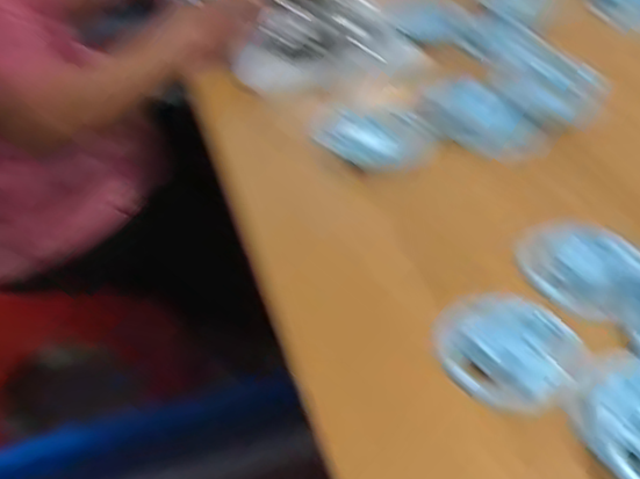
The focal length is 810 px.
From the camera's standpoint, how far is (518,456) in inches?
21.82

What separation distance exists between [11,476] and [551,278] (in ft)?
2.102

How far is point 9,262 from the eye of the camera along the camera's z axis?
3.281 feet

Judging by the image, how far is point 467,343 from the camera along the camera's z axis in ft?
1.890

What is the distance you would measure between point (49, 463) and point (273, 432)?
251mm

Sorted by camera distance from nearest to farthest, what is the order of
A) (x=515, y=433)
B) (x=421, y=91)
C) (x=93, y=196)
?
(x=515, y=433) < (x=421, y=91) < (x=93, y=196)

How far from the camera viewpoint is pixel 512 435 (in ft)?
1.851

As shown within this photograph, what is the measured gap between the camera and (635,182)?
78.4cm

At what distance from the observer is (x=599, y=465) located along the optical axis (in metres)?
0.515

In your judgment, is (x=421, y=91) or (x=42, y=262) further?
(x=42, y=262)

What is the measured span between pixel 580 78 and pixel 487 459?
50.2 centimetres

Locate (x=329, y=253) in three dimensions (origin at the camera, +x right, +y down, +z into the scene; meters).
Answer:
(0.011, 0.013, 0.732)

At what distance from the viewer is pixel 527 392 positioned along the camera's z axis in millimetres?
563

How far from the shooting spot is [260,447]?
1.001m

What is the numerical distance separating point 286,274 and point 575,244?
24.8 centimetres

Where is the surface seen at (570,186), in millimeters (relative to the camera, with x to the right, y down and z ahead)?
(250, -53, 779)

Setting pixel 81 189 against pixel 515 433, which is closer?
pixel 515 433

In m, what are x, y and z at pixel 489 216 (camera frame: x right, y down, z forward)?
(0.165, -0.022, 0.761)

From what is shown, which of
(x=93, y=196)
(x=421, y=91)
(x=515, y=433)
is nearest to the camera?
(x=515, y=433)

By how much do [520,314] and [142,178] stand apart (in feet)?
1.850

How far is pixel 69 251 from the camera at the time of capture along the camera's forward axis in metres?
1.015

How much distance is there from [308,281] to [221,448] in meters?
0.365
